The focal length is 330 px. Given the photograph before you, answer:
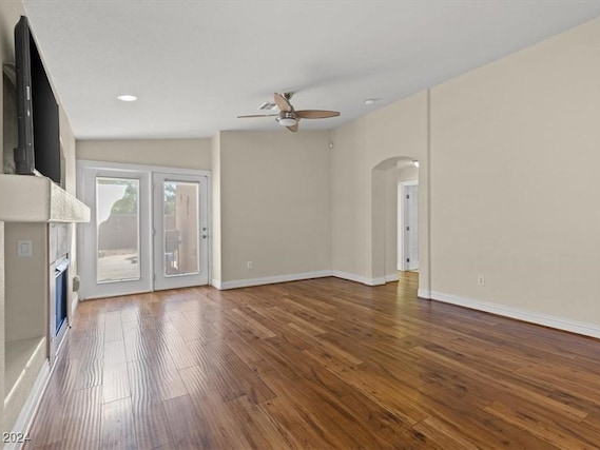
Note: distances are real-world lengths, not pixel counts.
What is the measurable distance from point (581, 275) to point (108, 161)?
20.7 feet

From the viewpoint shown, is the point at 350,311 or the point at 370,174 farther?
the point at 370,174

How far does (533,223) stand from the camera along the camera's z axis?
3668 millimetres

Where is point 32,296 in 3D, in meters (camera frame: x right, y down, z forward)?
(-2.00, 0.54, 2.53)

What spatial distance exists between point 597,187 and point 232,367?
12.5 ft

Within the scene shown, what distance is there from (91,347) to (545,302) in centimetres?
471

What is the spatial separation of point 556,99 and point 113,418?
189 inches

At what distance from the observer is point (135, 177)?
5447 millimetres

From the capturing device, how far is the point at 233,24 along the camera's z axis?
259 cm

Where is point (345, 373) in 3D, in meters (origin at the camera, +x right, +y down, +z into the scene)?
(0.35, 1.15, 2.57)

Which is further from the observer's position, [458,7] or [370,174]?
[370,174]

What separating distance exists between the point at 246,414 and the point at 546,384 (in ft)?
6.96

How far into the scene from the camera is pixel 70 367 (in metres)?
2.79

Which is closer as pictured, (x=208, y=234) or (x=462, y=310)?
(x=462, y=310)

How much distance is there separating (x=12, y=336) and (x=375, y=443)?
2596 mm

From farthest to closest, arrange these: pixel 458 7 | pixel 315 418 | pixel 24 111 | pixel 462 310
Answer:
1. pixel 462 310
2. pixel 458 7
3. pixel 315 418
4. pixel 24 111

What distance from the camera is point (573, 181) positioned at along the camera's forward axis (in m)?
3.33

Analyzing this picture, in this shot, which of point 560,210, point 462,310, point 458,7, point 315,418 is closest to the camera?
point 315,418

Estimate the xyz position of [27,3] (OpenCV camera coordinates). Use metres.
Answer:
(-1.69, -1.38, 2.11)

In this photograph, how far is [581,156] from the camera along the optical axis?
10.7 ft

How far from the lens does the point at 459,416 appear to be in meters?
1.98

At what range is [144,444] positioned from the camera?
5.97 ft

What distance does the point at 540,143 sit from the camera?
3586mm
